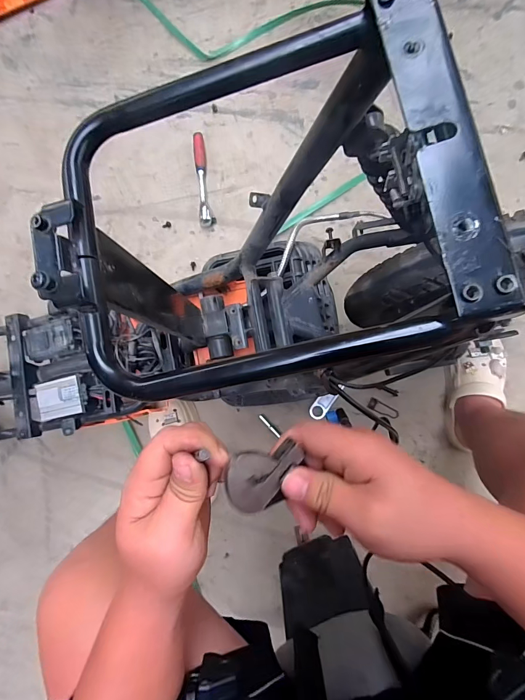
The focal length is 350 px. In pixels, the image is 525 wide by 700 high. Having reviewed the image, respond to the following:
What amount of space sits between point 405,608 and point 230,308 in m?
0.751

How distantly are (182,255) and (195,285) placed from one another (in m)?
0.339

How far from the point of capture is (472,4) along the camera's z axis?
0.848 meters

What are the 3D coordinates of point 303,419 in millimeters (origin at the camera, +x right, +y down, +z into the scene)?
(96, 164, 827)

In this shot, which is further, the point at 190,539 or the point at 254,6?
the point at 254,6

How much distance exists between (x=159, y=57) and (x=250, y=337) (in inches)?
36.49

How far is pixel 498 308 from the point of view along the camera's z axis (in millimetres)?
181

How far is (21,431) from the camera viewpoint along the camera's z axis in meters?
0.622

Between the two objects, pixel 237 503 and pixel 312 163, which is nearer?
pixel 237 503

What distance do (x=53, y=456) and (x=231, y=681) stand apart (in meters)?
0.791

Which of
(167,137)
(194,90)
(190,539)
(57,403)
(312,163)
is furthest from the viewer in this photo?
(167,137)

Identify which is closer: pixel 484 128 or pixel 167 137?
pixel 484 128

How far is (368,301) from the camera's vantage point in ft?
1.701

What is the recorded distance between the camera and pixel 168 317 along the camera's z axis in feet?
1.952

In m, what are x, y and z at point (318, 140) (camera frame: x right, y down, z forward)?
(0.051, -0.193, 0.325)

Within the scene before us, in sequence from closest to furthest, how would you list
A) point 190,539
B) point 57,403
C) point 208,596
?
point 190,539 → point 57,403 → point 208,596

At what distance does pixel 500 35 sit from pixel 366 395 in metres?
0.920

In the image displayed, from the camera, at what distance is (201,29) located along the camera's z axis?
95.8 centimetres

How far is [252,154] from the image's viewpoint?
0.908 m

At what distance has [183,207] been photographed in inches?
36.52

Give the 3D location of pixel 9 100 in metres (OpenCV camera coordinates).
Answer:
(-0.731, -0.721, 1.022)

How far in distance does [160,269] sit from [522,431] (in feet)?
2.699

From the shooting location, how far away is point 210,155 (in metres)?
0.922
